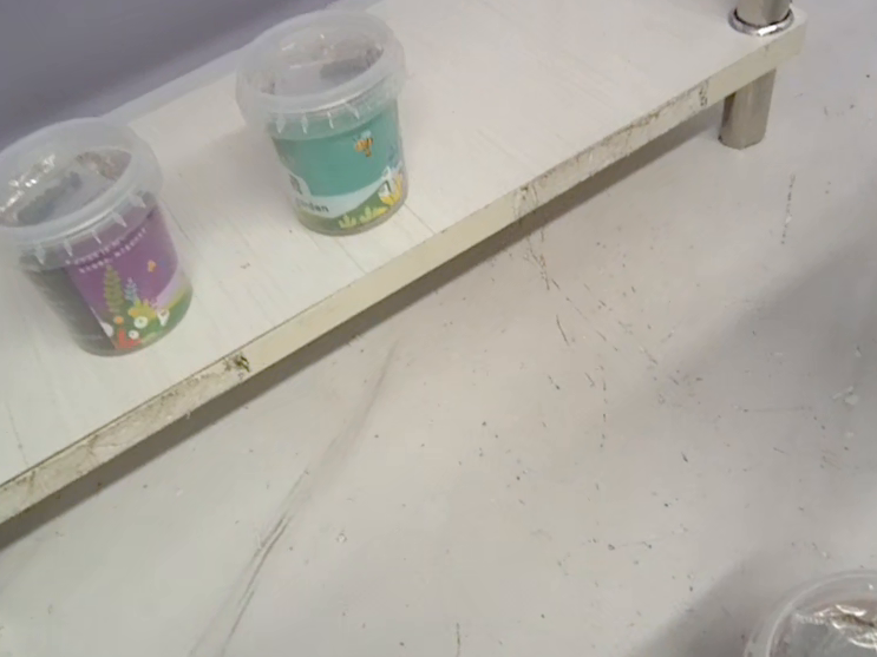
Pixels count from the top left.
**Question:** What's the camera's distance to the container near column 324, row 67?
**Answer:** 32.6 centimetres

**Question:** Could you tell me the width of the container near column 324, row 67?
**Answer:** 5.7 centimetres

